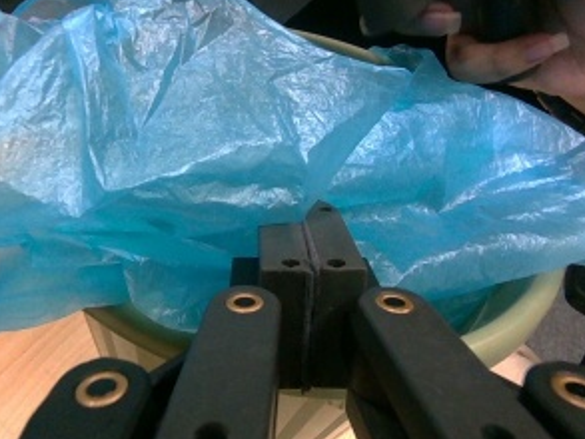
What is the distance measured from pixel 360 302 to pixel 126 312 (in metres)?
0.060

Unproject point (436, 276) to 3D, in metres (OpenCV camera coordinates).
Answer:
(0.036, 0.014, 0.112)

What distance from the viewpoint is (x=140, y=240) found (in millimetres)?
96

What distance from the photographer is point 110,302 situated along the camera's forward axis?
0.103 meters

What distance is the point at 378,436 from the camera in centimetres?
6.8

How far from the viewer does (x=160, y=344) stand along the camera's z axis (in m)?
0.098

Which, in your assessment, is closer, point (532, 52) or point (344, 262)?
point (344, 262)

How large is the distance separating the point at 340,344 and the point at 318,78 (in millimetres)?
67

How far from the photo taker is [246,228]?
9.9 cm

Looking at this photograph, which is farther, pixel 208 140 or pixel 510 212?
pixel 510 212

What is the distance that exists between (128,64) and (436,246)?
0.088m

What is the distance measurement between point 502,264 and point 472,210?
0.068 ft

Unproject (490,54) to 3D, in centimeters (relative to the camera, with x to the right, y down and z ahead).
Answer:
(8.8, -7.4, 20.1)

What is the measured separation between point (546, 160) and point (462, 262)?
0.219ft

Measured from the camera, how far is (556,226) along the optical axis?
13.0cm

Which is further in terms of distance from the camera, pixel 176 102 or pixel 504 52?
pixel 504 52

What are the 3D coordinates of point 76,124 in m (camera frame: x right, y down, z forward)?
(-0.047, -0.021, 0.091)

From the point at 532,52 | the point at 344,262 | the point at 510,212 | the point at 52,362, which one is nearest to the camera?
the point at 344,262

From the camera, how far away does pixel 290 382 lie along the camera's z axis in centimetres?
8.2

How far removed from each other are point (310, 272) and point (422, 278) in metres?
0.044

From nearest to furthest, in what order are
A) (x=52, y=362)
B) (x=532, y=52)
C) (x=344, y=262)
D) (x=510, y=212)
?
(x=344, y=262) → (x=510, y=212) → (x=532, y=52) → (x=52, y=362)

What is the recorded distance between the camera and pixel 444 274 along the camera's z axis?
0.370ft

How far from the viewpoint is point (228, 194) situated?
0.096 metres
